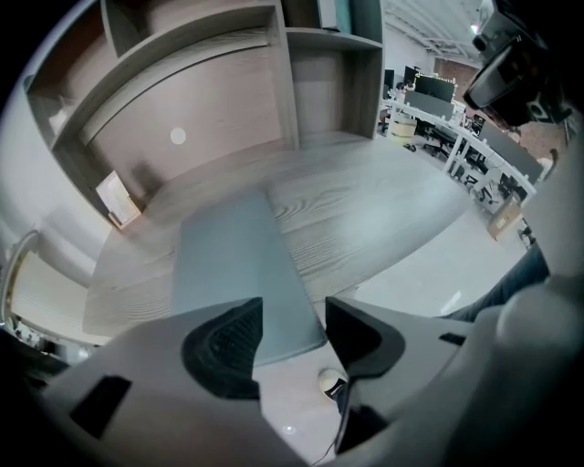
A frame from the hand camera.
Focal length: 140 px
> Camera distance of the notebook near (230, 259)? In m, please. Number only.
0.155
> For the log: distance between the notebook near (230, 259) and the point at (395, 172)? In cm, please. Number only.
34.1
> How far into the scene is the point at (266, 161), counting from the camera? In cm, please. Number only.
30.1
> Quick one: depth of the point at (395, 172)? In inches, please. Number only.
9.3
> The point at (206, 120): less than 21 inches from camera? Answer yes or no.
Yes
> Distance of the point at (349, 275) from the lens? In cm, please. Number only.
13.7
